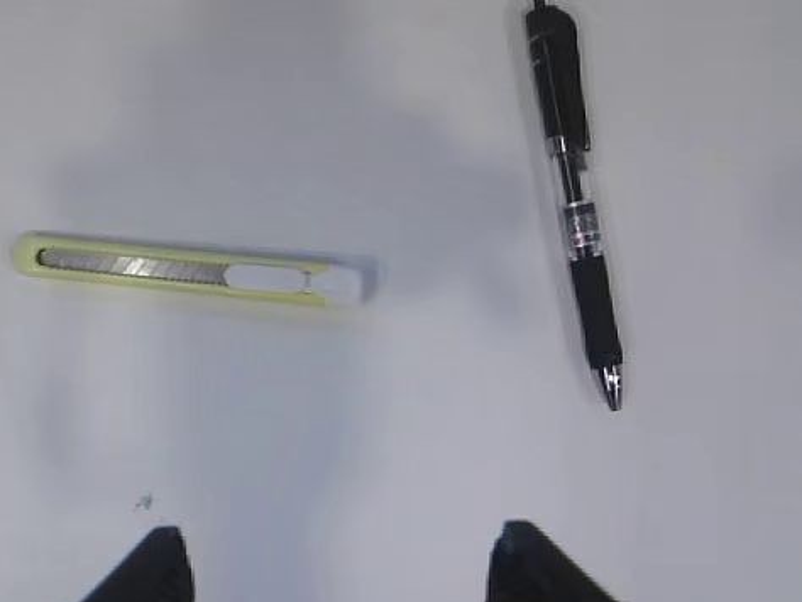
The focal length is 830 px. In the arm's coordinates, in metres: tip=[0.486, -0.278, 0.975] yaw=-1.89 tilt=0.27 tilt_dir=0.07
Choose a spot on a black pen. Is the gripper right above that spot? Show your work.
Black pen: at (550, 29)
Going straight down, the gripper lands at: (377, 358)
Offset right in the picture ≈ 0.056 m
Offset up in the picture ≈ 0.111 m
Picture right, in the arm's axes = (cos(yaw), sin(yaw)) = (cos(-1.89), sin(-1.89)) = (-0.314, -0.949)
Picture up, in the arm's axes = (-sin(yaw), cos(yaw)) = (0.949, -0.314)
Move = offset right × picture right + offset up × picture up = 0.056 × (-0.314, -0.949) + 0.111 × (0.949, -0.314) = (0.088, -0.088) m
Goal = tip + move = (0.486, -0.278) + (0.088, -0.088) = (0.574, -0.366) m
Length of the move = √(0.088² + (-0.088)²) = 0.124 m
Lined up (within 0.02 m)? 0.124 ≥ 0.02, so no
